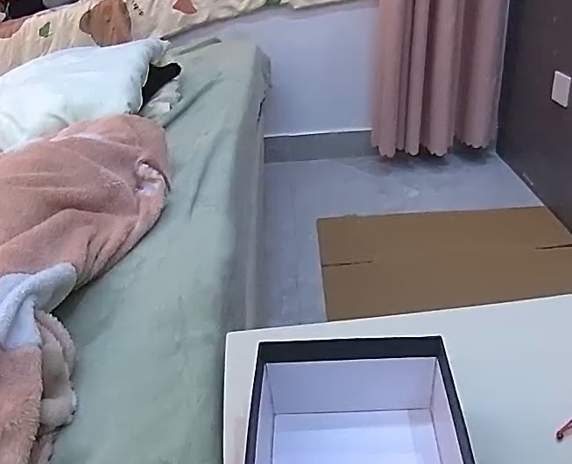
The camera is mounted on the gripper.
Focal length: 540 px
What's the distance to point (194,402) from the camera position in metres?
0.357 metres.
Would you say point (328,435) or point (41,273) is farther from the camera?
Point (41,273).
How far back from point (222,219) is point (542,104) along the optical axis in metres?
0.852 metres.
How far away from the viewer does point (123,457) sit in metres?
0.314 metres.
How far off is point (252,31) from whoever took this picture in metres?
1.712 metres.
